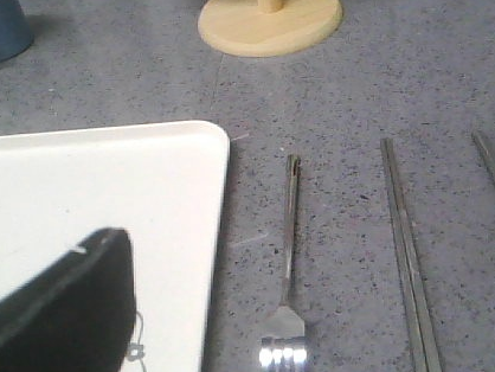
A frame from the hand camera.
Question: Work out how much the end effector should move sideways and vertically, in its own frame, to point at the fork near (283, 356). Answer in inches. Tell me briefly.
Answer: You'd move 0.7 in to the left and 6.6 in down.

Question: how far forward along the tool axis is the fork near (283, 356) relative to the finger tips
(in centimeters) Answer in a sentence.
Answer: Projected onto the approach axis, the distance from the fingertips to the fork near (283, 356) comes to 15.1 cm.

